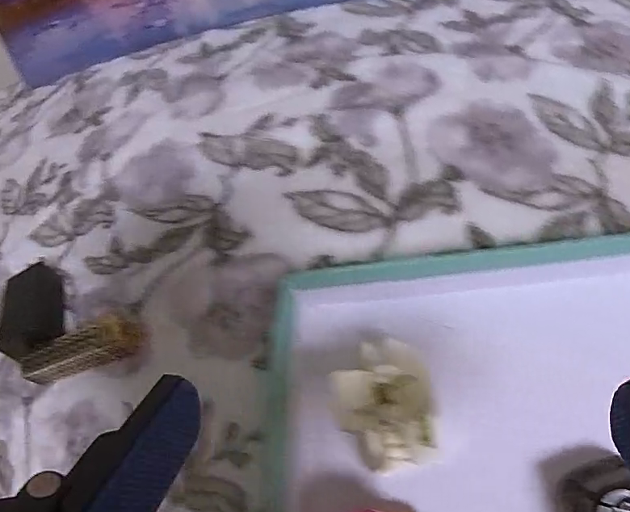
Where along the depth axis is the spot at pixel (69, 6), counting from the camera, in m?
0.37

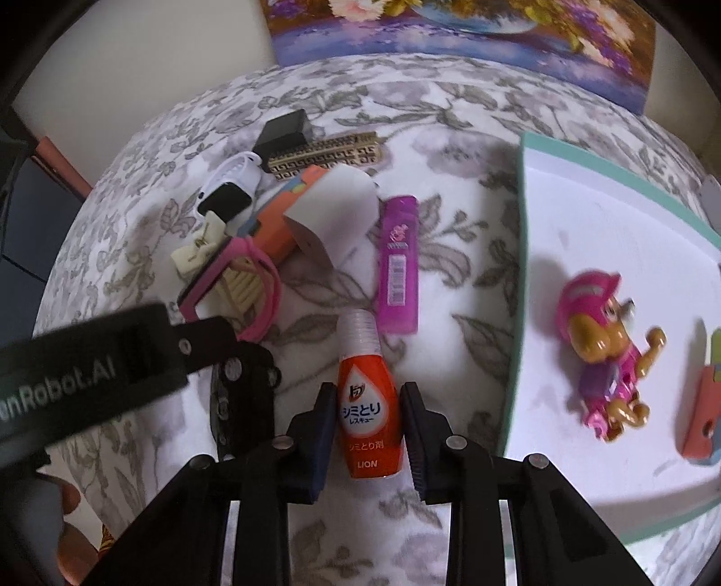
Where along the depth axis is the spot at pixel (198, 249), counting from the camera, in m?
0.12

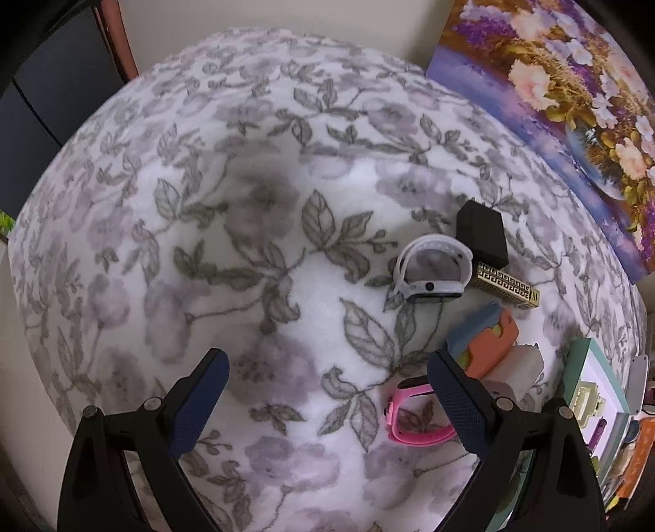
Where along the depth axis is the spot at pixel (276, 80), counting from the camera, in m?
0.24

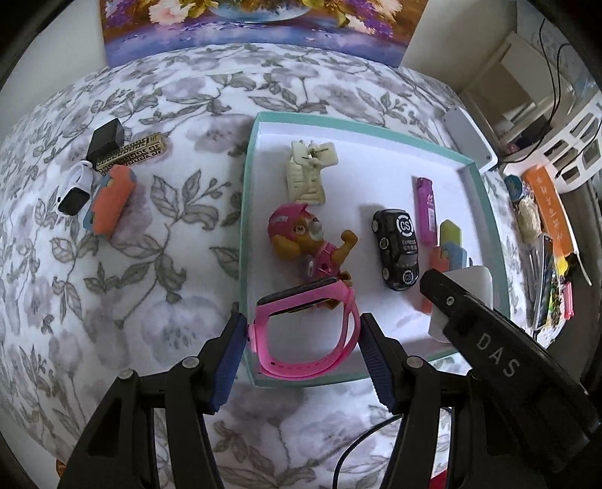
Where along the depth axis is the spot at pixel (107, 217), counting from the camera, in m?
0.14

